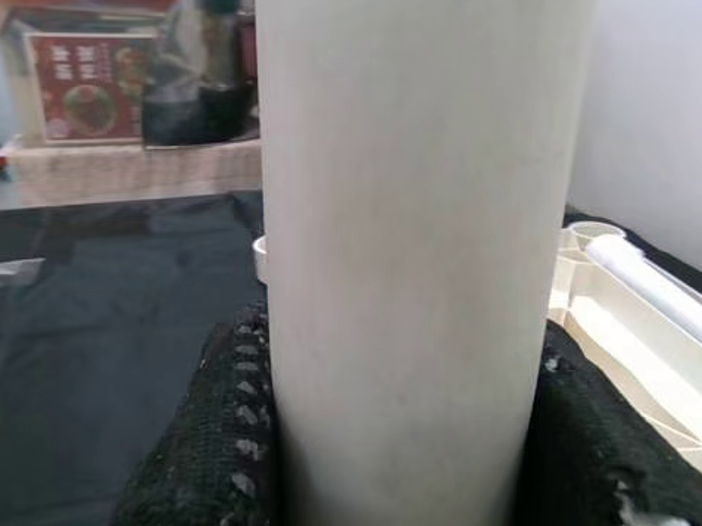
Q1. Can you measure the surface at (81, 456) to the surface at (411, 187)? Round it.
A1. Between the surface at (81, 456) and the surface at (411, 187), the distance is 0.36 m.

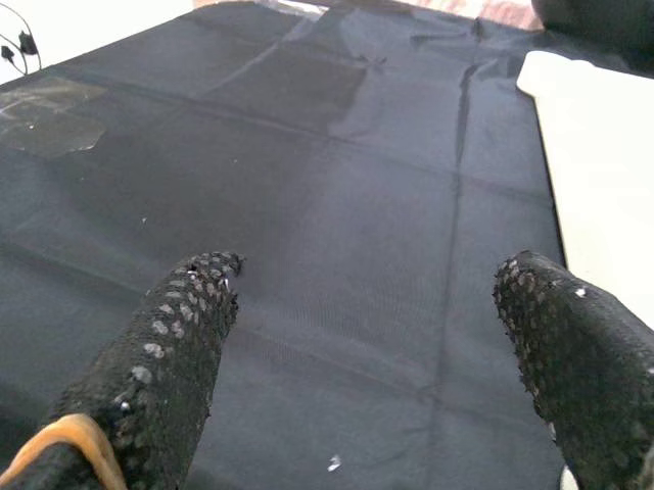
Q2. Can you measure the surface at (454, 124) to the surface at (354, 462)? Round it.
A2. Between the surface at (454, 124) and the surface at (354, 462), the distance is 0.32 m.

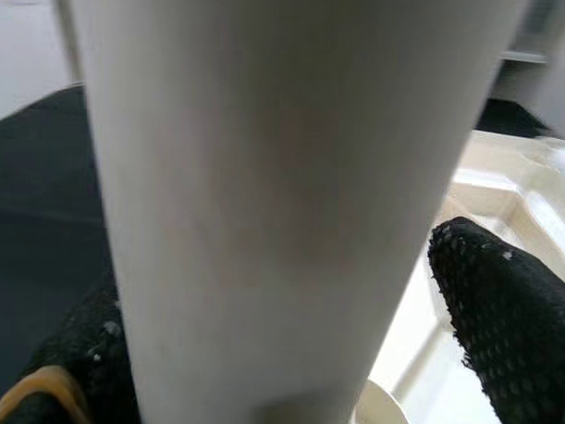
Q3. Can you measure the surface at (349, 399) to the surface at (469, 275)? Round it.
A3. Between the surface at (349, 399) and the surface at (469, 275), the distance is 0.04 m.

